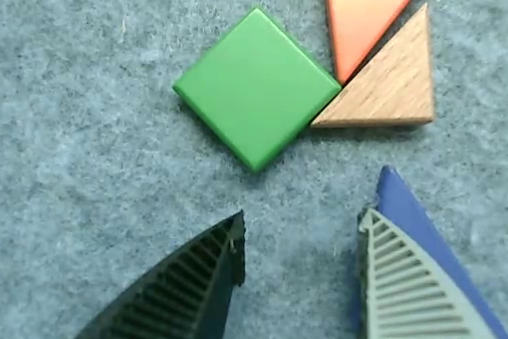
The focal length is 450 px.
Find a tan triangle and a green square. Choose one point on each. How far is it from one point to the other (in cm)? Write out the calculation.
Tan triangle: pixel (389, 92), depth: about 12.7 cm
Green square: pixel (257, 89), depth: about 12.8 cm
Difference in the image plane: about 3.7 cm
Depth difference = 12.8 - 12.7 = 0.1 cm
Straight-line distance = sqrt(difference in the image plane^2 + depth difference^2) = sqrt(3.7^2 + 0.1^2) = 3.7 cm
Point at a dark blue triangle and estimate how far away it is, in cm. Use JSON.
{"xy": [398, 204], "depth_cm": 12.4}
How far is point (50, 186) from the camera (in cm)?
13.7
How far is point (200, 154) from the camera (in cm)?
13.6
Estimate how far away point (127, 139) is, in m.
0.137
